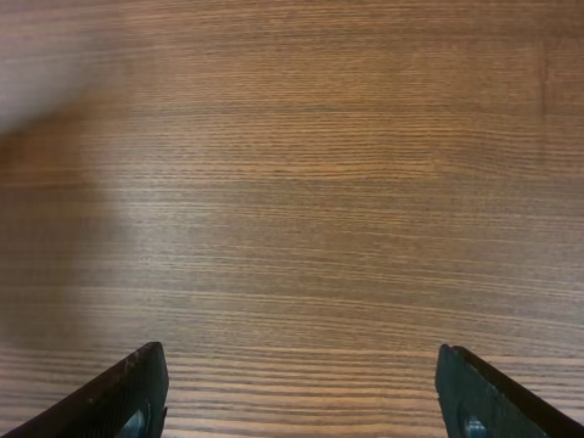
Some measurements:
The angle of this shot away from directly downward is 12°.
